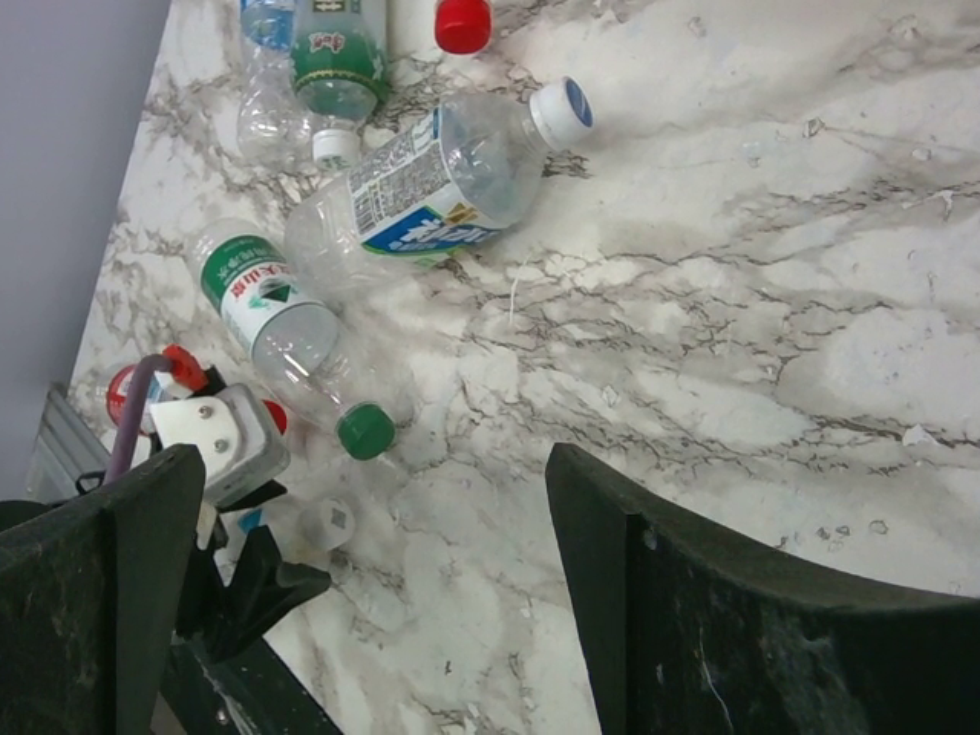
**Question:** From the camera's view, which side of the gripper, right or left, is opposite the side the white cap located at (561, 106) is on?
**Answer:** left

**Question:** Would shifting the gripper slightly leftward, as seen by the camera, bring it nearer to the white cap located at (561, 106)?
**Answer:** no

